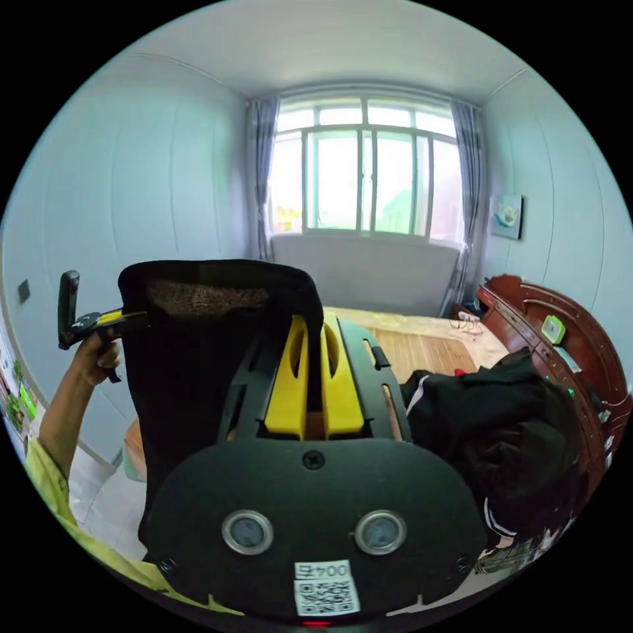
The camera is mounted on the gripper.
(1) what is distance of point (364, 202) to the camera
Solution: 178.5 centimetres
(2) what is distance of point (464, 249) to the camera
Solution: 157.1 centimetres
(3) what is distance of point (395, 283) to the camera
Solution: 201.1 centimetres
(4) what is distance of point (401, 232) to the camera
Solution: 181.7 centimetres
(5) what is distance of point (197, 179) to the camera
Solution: 119.9 centimetres
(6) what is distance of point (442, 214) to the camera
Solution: 158.3 centimetres
